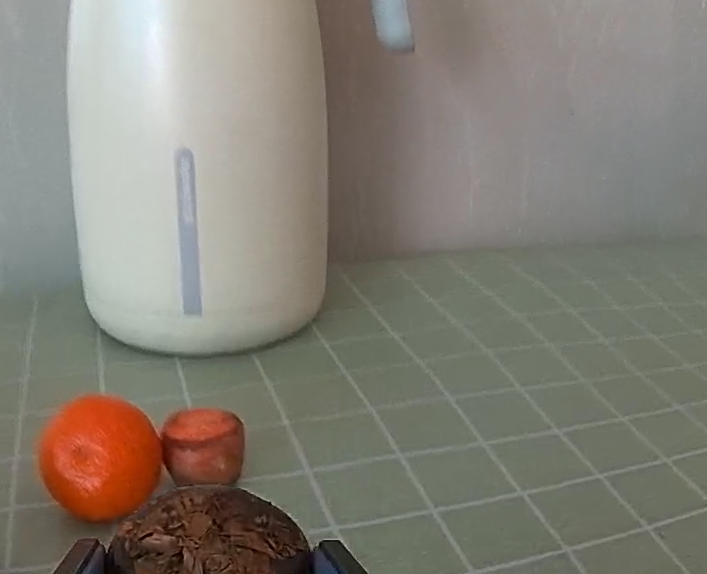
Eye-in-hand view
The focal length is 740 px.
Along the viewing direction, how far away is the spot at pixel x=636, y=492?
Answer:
Relative to the camera, the spot at pixel x=636, y=492 sits at a depth of 25.9 cm.
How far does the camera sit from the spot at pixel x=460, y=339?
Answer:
From the viewpoint of this photo, the spot at pixel x=460, y=339 is 36.9 cm away.
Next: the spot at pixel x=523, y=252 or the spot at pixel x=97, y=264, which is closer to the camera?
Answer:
Of the spot at pixel x=523, y=252 and the spot at pixel x=97, y=264, the shallower in depth is the spot at pixel x=97, y=264.
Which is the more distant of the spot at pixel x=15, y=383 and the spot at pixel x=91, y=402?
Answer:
Of the spot at pixel x=15, y=383 and the spot at pixel x=91, y=402, the more remote from the camera is the spot at pixel x=15, y=383.
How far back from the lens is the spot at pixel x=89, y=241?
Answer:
The distance between the lens and the spot at pixel x=89, y=241 is 33.7 cm.
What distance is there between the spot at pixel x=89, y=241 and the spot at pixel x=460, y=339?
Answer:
The distance of the spot at pixel x=89, y=241 from the spot at pixel x=460, y=339 is about 18.6 cm.
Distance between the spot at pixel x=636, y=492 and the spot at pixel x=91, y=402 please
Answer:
The distance of the spot at pixel x=636, y=492 from the spot at pixel x=91, y=402 is about 19.9 cm.
